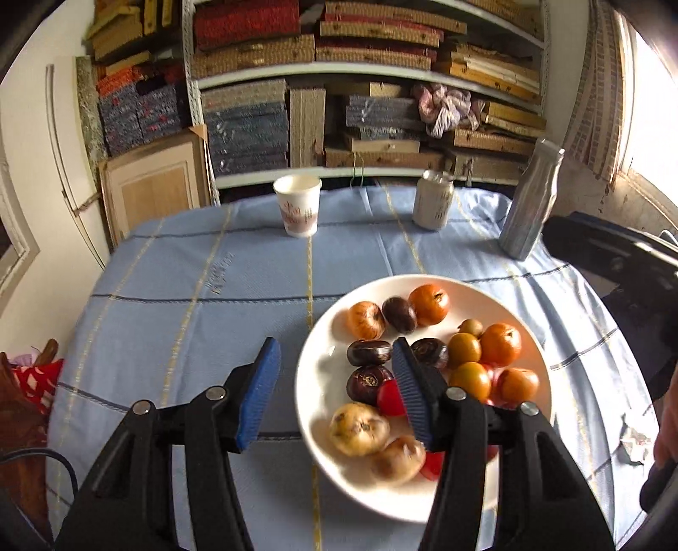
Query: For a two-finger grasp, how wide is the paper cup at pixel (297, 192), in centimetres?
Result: 6.0 cm.
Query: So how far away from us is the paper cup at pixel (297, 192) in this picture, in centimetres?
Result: 35.2 cm.
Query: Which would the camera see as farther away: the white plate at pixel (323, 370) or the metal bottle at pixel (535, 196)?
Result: The metal bottle.
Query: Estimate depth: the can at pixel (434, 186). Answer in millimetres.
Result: 377 mm.
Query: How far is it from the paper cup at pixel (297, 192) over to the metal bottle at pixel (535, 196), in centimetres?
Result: 37.1 cm.
